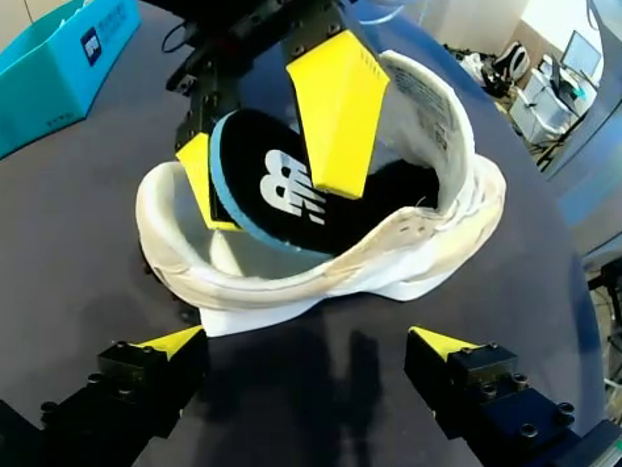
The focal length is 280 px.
1. Quick one: depth of the insole at (274,186)? (in metres) No need to be exact. Tell me briefly.
0.10 meters from the camera.
2. how far away is pixel (103,154) from the camera in this shot
(in metres) No need to be exact. Tell me briefly.
Its depth is about 0.25 meters.
3. Along the viewing direction, how far away is pixel (238,44)? (in metres) No need to be exact. Tell me briefly.
Around 0.10 meters.
4. what is distance between the insole at (274,186) and pixel (467,338)
(in metres) No need to be exact. Tell me briefly.
Roughly 0.21 meters.
5. How far back from the lens is pixel (268,321)? (in metres) No need to be exact. Tell me briefly.
It's roughly 0.19 meters from the lens.
